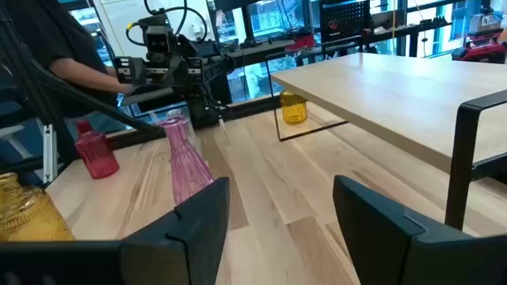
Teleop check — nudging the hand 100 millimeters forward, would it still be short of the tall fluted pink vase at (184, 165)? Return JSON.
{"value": true}
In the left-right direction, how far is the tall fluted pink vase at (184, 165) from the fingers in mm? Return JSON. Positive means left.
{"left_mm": 107}
